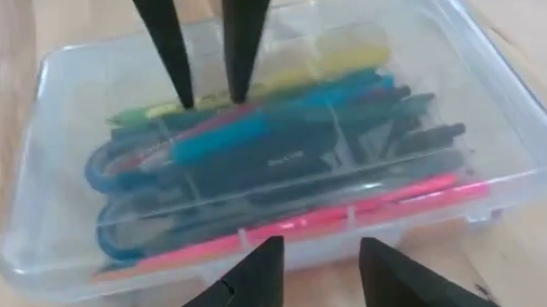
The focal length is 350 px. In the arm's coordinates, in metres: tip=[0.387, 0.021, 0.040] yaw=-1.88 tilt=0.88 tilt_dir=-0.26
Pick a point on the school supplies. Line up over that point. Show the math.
School supplies: at (266, 164)
Spot straight below the gripper: (321, 293)
Offset right in the picture ≈ -0.025 m
Offset up in the picture ≈ 0.057 m
Picture right, in the arm's axes = (cos(yaw), sin(yaw)) = (cos(-1.88), sin(-1.88)) = (-0.304, -0.953)
Picture up, in the arm's axes = (-sin(yaw), cos(yaw)) = (0.953, -0.304)
Move = offset right × picture right + offset up × picture up = -0.025 × (-0.304, -0.953) + 0.057 × (0.953, -0.304) = (0.062, 0.006) m
New position = tip + move = (0.387, 0.021) + (0.062, 0.006) = (0.449, 0.027) m
Distance to move = √(0.062² + 0.006²) = 0.062 m
Lined up before moving (within 0.02 m)? 0.062 ≥ 0.02, so no
